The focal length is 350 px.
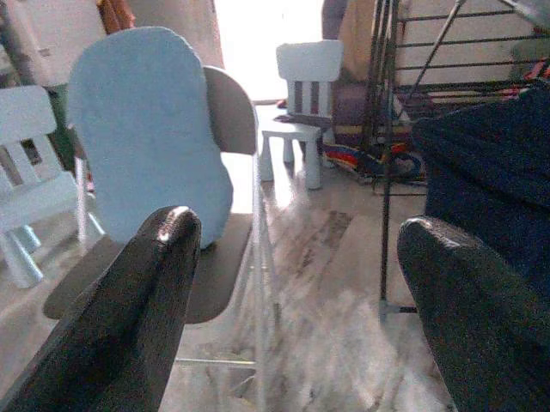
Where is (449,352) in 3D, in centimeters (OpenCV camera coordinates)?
(3.8, 3.3, 7.8)

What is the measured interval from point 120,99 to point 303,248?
840mm

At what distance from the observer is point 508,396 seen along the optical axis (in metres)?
0.06

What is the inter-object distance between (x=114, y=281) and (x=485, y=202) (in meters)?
0.49

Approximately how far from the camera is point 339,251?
1.29m

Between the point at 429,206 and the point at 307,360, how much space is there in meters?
0.59

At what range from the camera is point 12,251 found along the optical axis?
1.18 m

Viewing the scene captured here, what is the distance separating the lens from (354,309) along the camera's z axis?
1063 millimetres

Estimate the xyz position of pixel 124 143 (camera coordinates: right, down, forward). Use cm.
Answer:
(-30.6, -12.0, 68.4)

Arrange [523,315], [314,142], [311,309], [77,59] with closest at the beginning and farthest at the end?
[523,315]
[77,59]
[311,309]
[314,142]

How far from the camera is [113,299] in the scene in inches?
2.43

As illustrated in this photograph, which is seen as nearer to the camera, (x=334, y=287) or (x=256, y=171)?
(x=256, y=171)

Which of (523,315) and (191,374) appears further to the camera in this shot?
(191,374)

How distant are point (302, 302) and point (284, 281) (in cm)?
11.0

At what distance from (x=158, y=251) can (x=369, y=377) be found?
95.0 cm

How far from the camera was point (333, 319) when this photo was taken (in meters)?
1.04

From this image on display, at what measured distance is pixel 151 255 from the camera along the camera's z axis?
0.07 meters

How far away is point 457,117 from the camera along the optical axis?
45.4 cm

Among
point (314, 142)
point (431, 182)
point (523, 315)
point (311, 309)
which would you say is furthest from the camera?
point (314, 142)

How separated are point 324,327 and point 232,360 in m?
0.28

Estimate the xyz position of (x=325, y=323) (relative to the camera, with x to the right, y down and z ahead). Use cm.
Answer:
(13.5, 35.1, 103.1)

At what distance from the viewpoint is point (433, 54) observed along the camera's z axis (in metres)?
0.65

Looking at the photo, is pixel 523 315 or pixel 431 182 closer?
pixel 523 315
